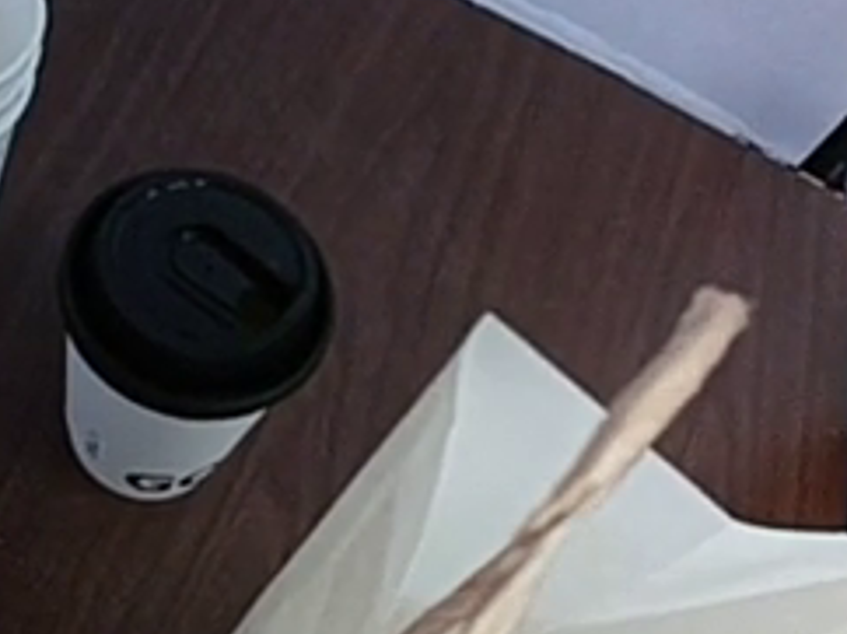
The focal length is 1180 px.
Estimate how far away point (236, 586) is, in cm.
43.5
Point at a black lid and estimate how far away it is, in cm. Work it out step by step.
Pixel: (194, 288)
Opposite edges: (61, 294), (330, 294)
Apparent size = 330 - 61 = 269 px
Actual size: about 8.4 cm
Distance = focal length * actual size / apparent size = 1180 * 8.4 / 269 = 36.8 cm
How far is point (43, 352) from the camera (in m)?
0.462
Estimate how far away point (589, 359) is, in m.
0.554
